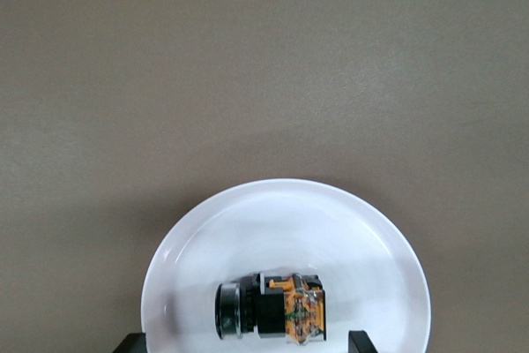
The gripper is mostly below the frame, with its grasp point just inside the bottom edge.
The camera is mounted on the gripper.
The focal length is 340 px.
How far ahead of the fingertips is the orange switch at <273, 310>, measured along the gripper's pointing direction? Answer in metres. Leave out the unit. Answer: 0.04
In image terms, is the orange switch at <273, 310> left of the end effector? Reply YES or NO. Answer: NO
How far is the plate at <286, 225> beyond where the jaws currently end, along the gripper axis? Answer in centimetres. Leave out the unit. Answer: 6
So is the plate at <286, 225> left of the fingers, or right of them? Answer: right
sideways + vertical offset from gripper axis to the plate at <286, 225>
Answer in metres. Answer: 0.02 right, 0.04 up
